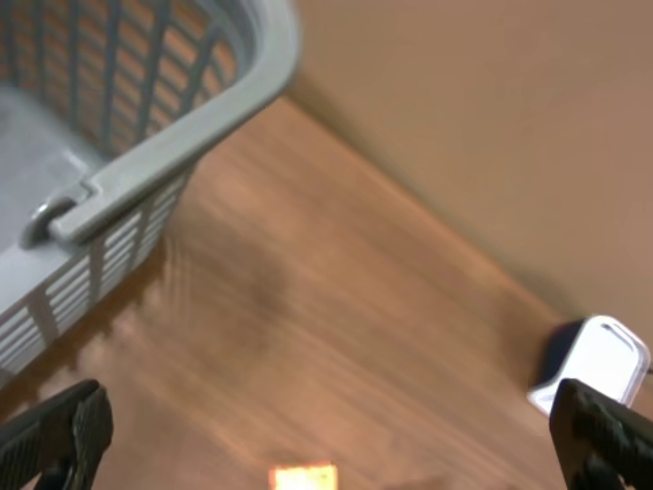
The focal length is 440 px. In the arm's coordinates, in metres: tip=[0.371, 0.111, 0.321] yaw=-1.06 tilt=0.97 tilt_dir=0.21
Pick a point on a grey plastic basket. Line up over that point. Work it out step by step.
Grey plastic basket: pixel (180, 136)
Where the gripper would land: (170, 441)
Error right in the picture ≈ -0.039 m (measured in the arm's xy plane; from this camera angle, the point appears right of the landing spot)
Error up in the picture ≈ 0.103 m
Picture right, in the arm's axes = (cos(yaw), sin(yaw)) = (cos(-1.06), sin(-1.06)) = (0.489, -0.872)
Picture up, in the arm's axes = (-sin(yaw), cos(yaw)) = (0.872, 0.489)
Move = error right * picture right + error up * picture up = -0.039 * (0.489, -0.872) + 0.103 * (0.872, 0.489) = (0.071, 0.084) m
Target = tip + move = (0.371, 0.111) + (0.071, 0.084) = (0.442, 0.195) m
Distance to move = sqrt(0.071^2 + 0.084^2) = 0.110 m
Lined up before the move (within 0.02 m)? 0.110 >= 0.02, so no
